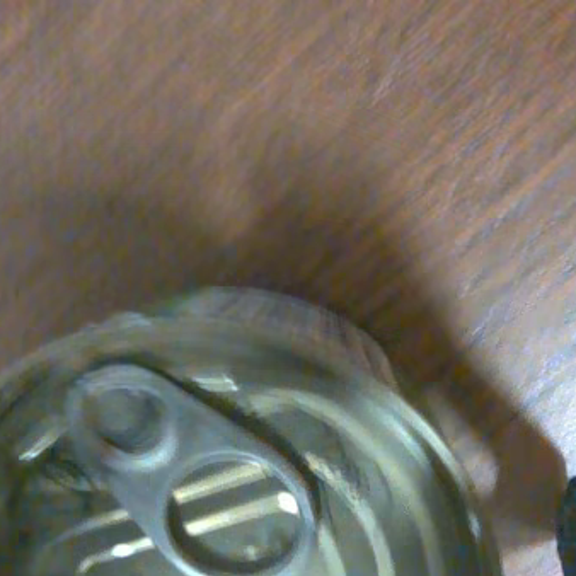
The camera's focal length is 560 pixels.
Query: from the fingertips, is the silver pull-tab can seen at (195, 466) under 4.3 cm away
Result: Yes
